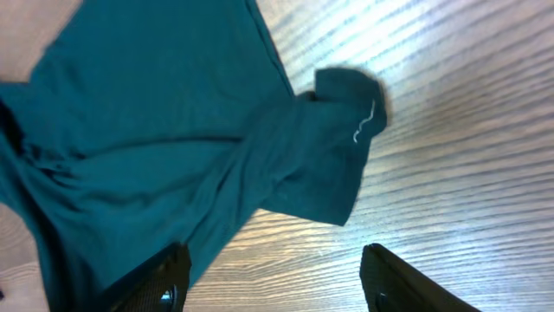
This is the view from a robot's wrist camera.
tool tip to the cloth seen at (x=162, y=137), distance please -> 23.1 centimetres in a straight line.
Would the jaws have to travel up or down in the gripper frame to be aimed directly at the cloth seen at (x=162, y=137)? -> It's down in the gripper's frame.
